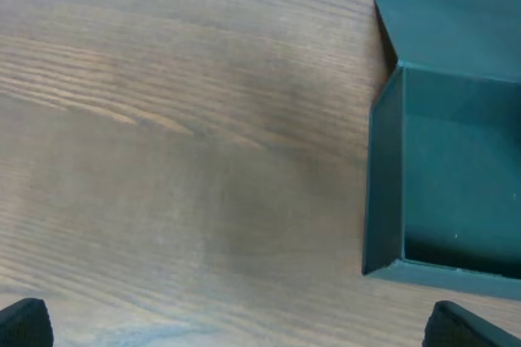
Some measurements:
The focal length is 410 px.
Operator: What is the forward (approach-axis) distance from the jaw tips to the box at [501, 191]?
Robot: Estimated 0.295 m.
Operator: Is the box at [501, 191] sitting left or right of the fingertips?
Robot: Right, judging by the image.
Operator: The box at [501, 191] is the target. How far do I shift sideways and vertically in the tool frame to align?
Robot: Move the gripper 0.271 m to the right and 0.121 m down.
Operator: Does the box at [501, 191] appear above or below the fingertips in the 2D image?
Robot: In the 2D image, the box at [501, 191] is above the fingertips.
